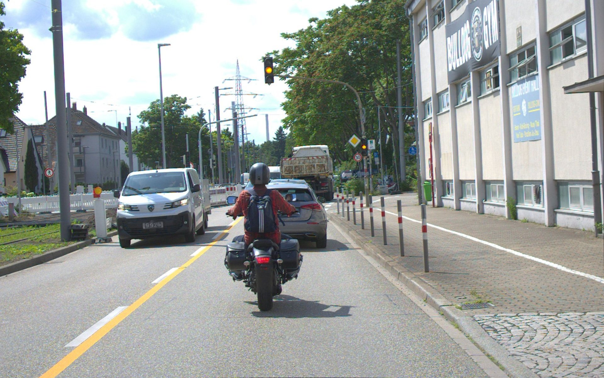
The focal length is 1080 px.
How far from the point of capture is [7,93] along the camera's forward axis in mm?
50706

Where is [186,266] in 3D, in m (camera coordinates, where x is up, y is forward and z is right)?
(-1.43, 19.15, -2.02)

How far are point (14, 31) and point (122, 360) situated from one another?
45.6 m

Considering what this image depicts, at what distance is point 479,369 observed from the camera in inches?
331

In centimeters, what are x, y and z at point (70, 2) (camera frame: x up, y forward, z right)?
(502, 2977, -632)

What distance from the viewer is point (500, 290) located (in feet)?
41.9

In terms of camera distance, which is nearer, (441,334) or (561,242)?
(441,334)

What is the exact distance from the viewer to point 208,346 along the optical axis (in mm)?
9583

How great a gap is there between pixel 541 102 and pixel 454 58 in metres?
13.4

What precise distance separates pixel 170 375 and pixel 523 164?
20.4 meters

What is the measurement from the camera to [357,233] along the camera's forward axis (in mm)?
27901

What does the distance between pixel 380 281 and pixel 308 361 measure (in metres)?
6.78

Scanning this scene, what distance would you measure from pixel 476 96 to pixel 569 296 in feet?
75.7

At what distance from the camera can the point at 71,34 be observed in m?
29.8

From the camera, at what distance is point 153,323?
11379 millimetres

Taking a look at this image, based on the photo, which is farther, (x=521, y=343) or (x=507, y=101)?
(x=507, y=101)

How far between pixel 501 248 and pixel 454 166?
20.3m

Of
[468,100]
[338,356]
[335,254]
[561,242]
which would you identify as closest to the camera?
[338,356]

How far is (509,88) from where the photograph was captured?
32.4 m

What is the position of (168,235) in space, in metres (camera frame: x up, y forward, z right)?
(-1.24, 26.57, -3.24)

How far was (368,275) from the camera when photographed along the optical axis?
655 inches

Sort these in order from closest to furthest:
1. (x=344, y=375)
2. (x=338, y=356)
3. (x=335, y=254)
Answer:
(x=344, y=375), (x=338, y=356), (x=335, y=254)
